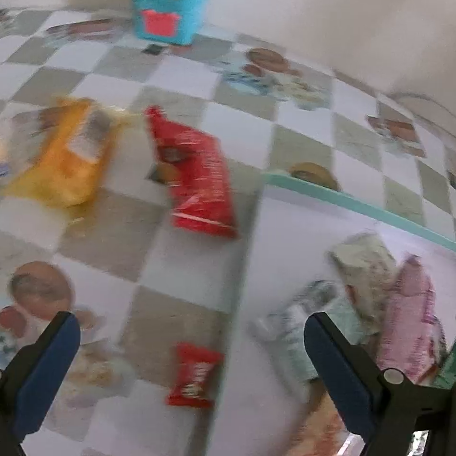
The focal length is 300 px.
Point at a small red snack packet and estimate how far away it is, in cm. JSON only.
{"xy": [194, 375], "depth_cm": 16.8}
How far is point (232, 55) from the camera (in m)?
0.30
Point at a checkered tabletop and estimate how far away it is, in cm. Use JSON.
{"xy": [119, 236], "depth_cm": 20.9}
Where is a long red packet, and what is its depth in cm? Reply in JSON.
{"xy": [196, 178], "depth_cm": 16.6}
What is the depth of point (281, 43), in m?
0.32
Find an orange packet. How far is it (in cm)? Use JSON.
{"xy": [71, 159], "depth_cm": 18.1}
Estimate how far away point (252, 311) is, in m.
0.20
